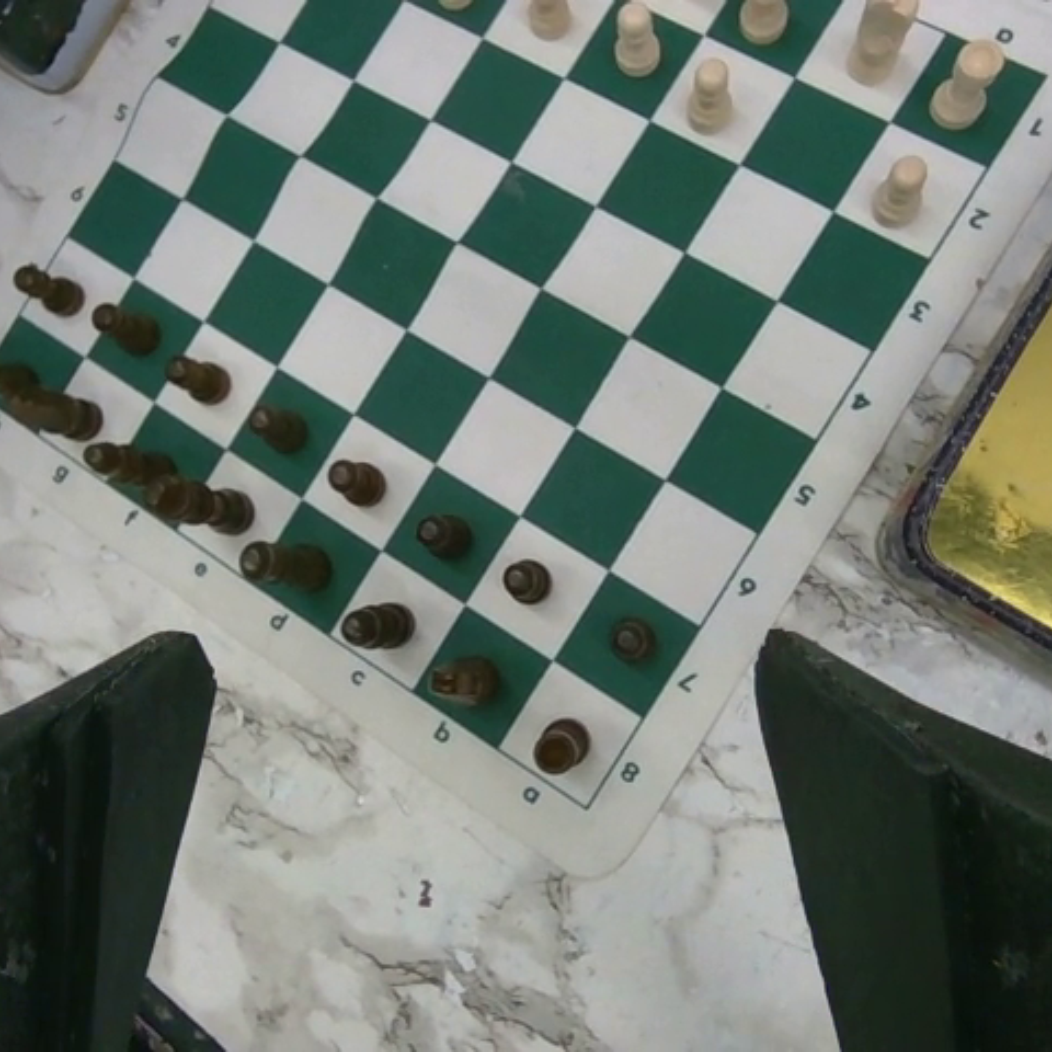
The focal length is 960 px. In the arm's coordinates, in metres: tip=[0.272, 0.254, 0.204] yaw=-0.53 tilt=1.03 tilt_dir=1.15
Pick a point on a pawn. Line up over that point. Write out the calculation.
Pawn: pixel (709, 99)
Going straight down, the gripper lands at: (594, 663)
Gap right in the image ~ 0.046 m
Gap up in the image ~ 0.189 m
Image right, in the arm's axes = (cos(yaw), sin(yaw)) = (cos(-0.53), sin(-0.53)) = (0.863, -0.506)
Image up, in the arm's axes = (-sin(yaw), cos(yaw)) = (0.506, 0.863)
Move = gap right * image right + gap up * image up = 0.046 * (0.863, -0.506) + 0.189 * (0.506, 0.863) = (0.135, 0.140) m
Goal = tip + move = (0.272, 0.254) + (0.135, 0.140) = (0.407, 0.394) m
Length of the move = sqrt(0.135**2 + 0.140**2) = 0.194 m
Lined up to begin with (within 0.02 m)? 0.194 >= 0.02, so no
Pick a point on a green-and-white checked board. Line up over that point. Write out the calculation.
Green-and-white checked board: pixel (579, 307)
Going straight down, the gripper lands at: (594, 663)
Gap right in the image ~ -0.002 m
Gap up in the image ~ 0.126 m
Image right, in the arm's axes = (cos(yaw), sin(yaw)) = (cos(-0.53), sin(-0.53)) = (0.863, -0.506)
Image up, in the arm's axes = (-sin(yaw), cos(yaw)) = (0.506, 0.863)
Move = gap right * image right + gap up * image up = -0.002 * (0.863, -0.506) + 0.126 * (0.506, 0.863) = (0.062, 0.110) m
Goal = tip + move = (0.272, 0.254) + (0.062, 0.110) = (0.334, 0.364) m
Length of the move = sqrt(0.062**2 + 0.110**2) = 0.126 m
Lined up to begin with (within 0.02 m)? 0.126 >= 0.02, so no
